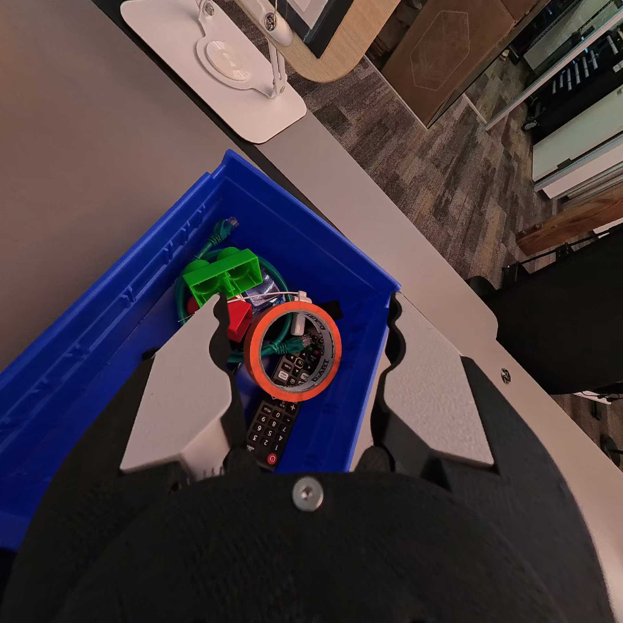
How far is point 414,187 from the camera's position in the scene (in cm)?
189.0

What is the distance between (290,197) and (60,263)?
212mm

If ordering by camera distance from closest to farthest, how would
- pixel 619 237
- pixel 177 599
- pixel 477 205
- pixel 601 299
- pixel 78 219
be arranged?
1. pixel 177 599
2. pixel 78 219
3. pixel 619 237
4. pixel 601 299
5. pixel 477 205

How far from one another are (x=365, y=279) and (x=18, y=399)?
27.6 cm

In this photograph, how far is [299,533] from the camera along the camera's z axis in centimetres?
4.5

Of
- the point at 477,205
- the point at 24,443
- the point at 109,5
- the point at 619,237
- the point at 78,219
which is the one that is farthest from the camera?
the point at 477,205

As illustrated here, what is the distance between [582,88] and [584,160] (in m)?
1.226

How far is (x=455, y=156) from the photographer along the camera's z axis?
2366 mm

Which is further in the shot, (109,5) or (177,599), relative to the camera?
(109,5)

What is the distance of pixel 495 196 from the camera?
2535 mm

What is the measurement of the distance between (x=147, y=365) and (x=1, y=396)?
11.3 centimetres

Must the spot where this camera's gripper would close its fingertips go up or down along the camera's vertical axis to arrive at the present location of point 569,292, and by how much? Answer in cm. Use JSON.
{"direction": "up", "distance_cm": 2.9}

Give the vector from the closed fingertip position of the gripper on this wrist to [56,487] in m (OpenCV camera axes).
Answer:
(-0.052, 0.050, -0.098)

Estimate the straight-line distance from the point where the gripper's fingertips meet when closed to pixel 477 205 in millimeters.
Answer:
2742

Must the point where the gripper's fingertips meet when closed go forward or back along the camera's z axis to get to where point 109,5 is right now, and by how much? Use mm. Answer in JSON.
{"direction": "forward", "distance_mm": 168}

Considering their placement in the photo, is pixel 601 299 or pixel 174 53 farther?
pixel 601 299

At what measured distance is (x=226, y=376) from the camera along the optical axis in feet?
0.264

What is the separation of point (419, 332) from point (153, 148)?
35.6 centimetres

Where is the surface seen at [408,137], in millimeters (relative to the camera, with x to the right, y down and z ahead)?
(763, -1369, 2059)

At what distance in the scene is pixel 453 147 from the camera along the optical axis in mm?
2398

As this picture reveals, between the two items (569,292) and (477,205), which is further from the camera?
(477,205)

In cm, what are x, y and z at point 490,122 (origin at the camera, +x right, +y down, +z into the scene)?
(200.1, -211.3, 292.3)

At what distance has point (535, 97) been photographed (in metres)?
3.845

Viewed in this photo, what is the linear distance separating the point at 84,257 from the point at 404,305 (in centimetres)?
28.2

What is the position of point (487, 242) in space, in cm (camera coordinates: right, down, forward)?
(147.2, -57.3, 218.2)

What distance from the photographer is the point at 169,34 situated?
347 mm

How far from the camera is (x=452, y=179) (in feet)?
7.234
